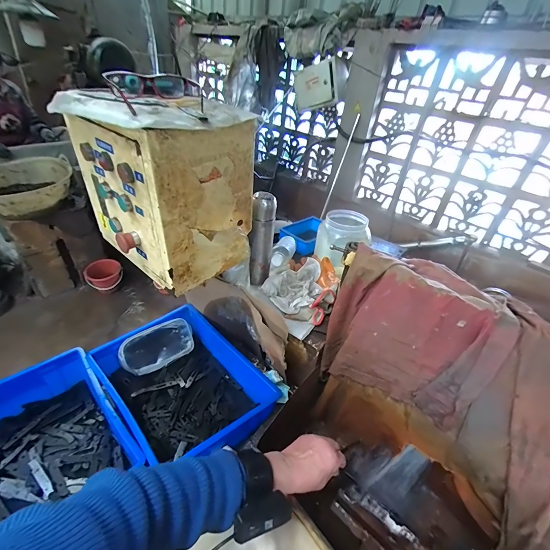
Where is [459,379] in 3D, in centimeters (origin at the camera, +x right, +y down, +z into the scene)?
(29.5, 16.7, 47.2)

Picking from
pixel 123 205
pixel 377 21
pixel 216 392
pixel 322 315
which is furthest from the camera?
pixel 377 21

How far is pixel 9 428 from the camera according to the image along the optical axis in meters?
0.68

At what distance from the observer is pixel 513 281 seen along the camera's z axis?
2006mm

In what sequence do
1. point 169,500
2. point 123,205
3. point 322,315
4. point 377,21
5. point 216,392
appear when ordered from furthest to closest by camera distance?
1. point 377,21
2. point 216,392
3. point 322,315
4. point 123,205
5. point 169,500

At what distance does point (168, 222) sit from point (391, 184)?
2.32 meters

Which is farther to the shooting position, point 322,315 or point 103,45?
point 103,45

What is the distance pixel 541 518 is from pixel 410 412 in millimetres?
197

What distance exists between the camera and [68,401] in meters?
0.76

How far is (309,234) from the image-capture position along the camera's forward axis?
1.13 m

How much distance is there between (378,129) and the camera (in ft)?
7.57

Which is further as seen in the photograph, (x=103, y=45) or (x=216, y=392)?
(x=103, y=45)

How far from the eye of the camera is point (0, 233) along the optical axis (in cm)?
177.9

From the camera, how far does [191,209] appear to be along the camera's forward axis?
48.8 cm

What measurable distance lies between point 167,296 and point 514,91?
8.091 ft

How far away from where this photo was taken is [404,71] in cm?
205.0

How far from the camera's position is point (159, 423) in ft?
2.36

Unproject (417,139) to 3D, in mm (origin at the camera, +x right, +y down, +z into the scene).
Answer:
(1052, -1003, 2180)

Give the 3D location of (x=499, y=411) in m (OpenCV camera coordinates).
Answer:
(0.337, 0.205, 0.443)

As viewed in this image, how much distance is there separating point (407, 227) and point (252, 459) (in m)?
2.39

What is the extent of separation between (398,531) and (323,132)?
276.0cm

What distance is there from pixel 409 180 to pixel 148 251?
89.75 inches

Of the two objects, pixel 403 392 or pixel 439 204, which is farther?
pixel 439 204
